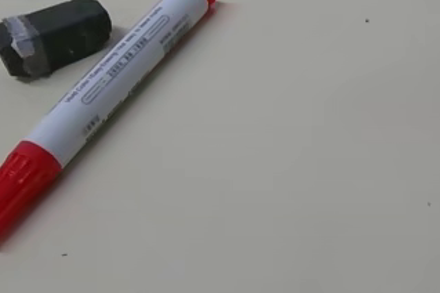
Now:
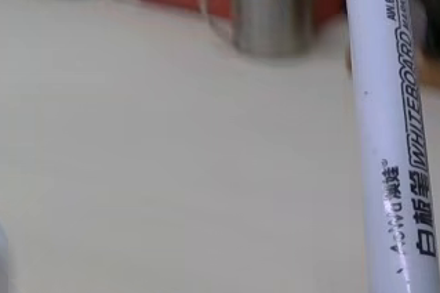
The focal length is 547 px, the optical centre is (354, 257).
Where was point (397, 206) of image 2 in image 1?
moved
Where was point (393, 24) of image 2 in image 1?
moved
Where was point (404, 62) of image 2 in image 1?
moved
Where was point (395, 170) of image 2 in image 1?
moved
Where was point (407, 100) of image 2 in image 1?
moved
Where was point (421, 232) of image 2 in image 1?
moved
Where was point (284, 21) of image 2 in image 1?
out of view
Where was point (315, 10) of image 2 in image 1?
out of view
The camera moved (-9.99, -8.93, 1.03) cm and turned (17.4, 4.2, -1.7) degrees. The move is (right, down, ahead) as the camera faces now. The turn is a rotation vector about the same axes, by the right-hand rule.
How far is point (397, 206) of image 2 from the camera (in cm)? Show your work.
Match in image 1: it moved, so can't triangulate
Depth ≈ 10.1 cm
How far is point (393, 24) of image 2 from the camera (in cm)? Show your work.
Match in image 1: it moved, so can't triangulate
Depth ≈ 11.5 cm
